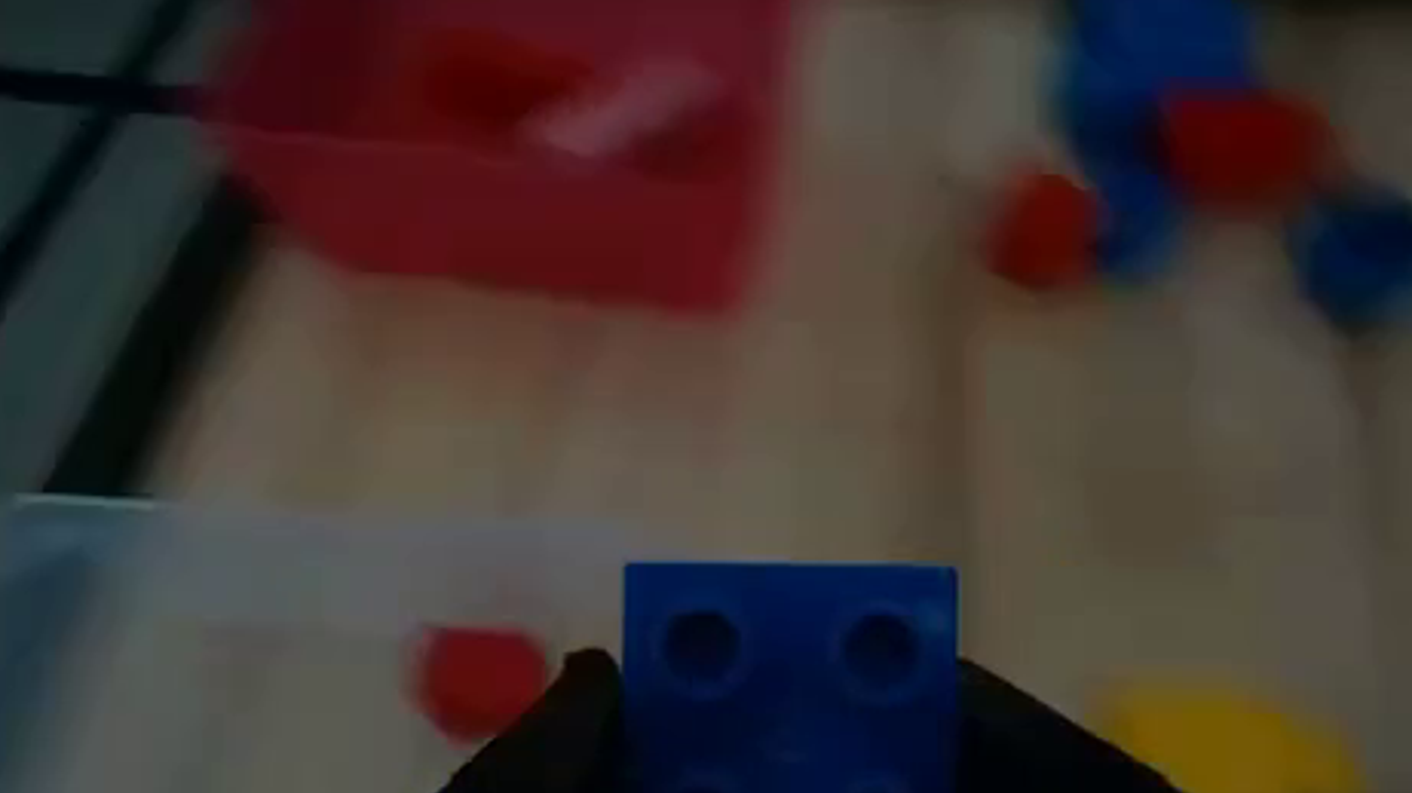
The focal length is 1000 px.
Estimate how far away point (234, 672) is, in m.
0.287
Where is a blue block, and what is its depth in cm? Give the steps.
Location: (791, 656)
Edges: (626, 730), (957, 730)
Apparent size = 957 - 626 = 331 px
Physical size: about 3.0 cm
Depth = focal length * physical size / apparent size = 1000 * 3.0 / 331 = 9.1 cm
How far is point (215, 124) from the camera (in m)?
0.304
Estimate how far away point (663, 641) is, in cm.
8.9
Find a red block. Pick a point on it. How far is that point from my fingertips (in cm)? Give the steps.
Where the fingertips would meet: pixel (791, 711), depth: about 11.0 cm
Red block: pixel (1248, 142), depth: about 32.7 cm
Forward = object depth - fingertip depth = 32.7 - 11.0 = 21.7 cm
Right of the fingertips: about 17.2 cm
Down from the fingertips: about -15.1 cm
Total distance = sqrt(forward^2 + right^2 + down^2) = sqrt(21.7^2 + 17.2^2 + (-15.1)^2) = 31.5 cm
